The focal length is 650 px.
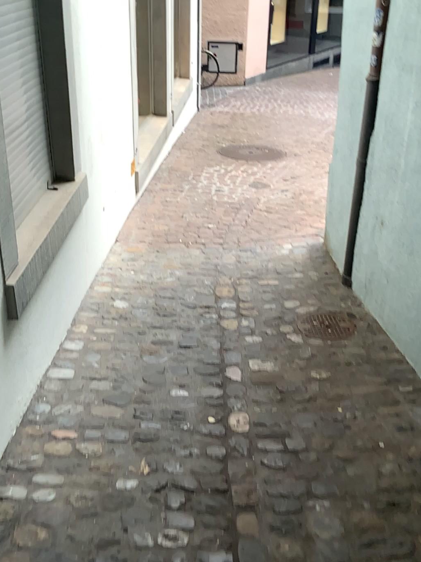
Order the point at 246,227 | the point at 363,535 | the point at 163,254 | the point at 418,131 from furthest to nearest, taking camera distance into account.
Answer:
1. the point at 246,227
2. the point at 163,254
3. the point at 418,131
4. the point at 363,535

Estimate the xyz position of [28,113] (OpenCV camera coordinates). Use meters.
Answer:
(-0.76, -0.69, 2.66)

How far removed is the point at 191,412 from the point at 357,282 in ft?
4.54

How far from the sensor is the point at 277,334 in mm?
3164

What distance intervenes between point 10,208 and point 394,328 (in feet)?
5.77

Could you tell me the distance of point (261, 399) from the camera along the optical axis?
2.64 m

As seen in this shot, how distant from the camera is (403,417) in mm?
2496

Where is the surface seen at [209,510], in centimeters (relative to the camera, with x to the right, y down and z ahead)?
(0, 71, 208)

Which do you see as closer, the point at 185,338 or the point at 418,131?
the point at 418,131

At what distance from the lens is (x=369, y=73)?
126 inches

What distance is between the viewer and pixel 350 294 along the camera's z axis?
3538 millimetres

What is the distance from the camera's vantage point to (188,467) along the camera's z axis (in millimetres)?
2262

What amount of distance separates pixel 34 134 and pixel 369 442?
182 centimetres

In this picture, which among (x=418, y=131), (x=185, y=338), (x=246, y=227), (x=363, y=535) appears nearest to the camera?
(x=363, y=535)

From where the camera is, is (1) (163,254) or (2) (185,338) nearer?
(2) (185,338)

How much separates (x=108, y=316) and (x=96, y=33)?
1.39 metres

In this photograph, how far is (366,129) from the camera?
3325mm

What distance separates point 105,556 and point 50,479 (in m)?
0.37

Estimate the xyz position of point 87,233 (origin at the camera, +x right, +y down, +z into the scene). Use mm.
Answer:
(-632, -243, 3324)

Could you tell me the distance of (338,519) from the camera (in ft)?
6.72

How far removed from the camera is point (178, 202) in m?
4.96

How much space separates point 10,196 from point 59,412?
82 cm
